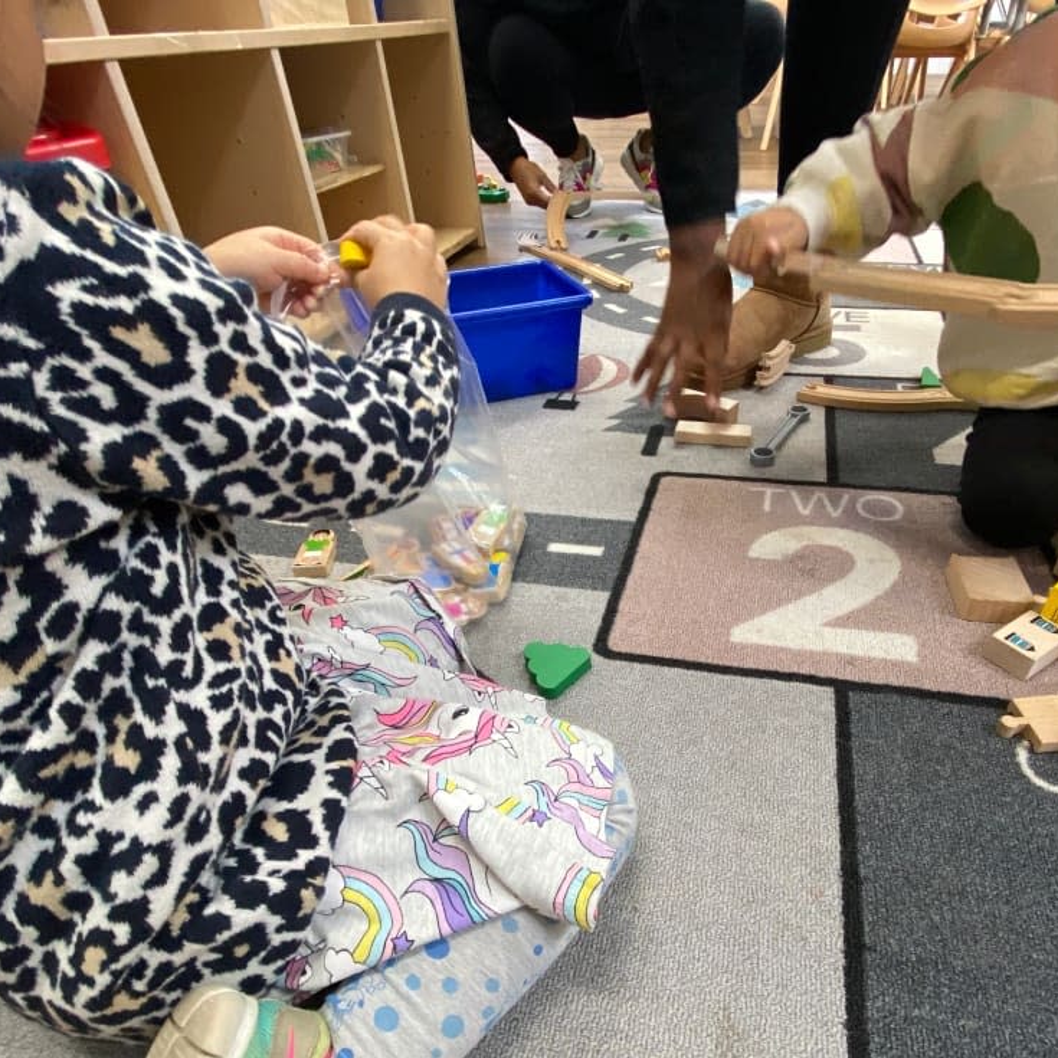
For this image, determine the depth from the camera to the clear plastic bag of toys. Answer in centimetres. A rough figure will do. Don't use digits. Eighty-one centimetres
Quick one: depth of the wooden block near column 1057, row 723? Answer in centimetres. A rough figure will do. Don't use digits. Sixty-five centimetres
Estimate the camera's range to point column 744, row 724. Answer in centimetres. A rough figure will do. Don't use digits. Sixty-eight centimetres
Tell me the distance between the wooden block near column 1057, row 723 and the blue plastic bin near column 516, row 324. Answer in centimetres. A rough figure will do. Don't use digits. Sixty-seven centimetres
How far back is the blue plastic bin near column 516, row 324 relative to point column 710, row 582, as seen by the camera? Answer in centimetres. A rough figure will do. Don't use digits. Twenty-two centimetres
